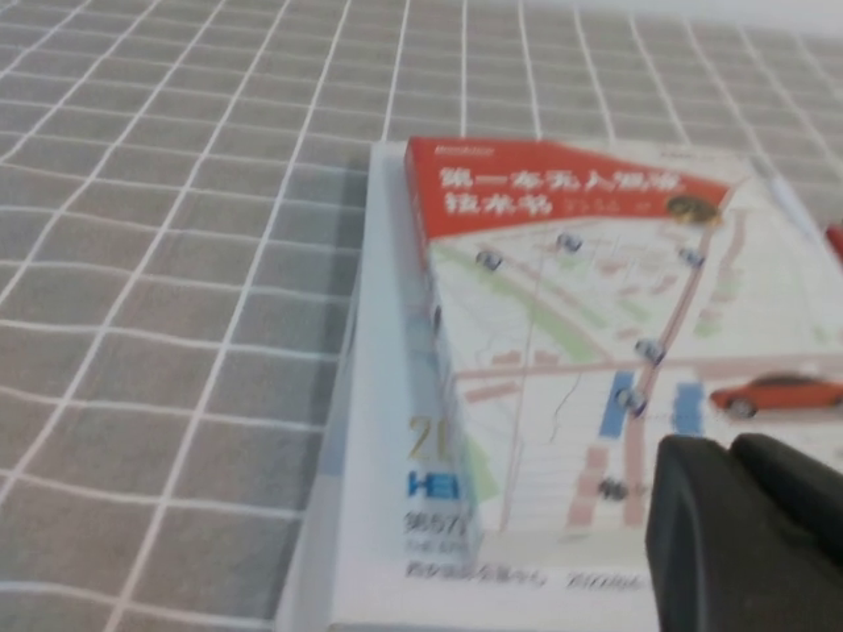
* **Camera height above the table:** 21.5 centimeters
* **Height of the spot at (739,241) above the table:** 3.4 centimeters
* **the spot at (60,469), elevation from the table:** 0.0 centimeters
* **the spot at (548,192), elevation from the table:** 3.4 centimeters
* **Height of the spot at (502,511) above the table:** 3.1 centimeters
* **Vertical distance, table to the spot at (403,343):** 1.6 centimeters
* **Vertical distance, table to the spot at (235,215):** 0.0 centimeters
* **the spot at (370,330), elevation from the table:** 1.6 centimeters
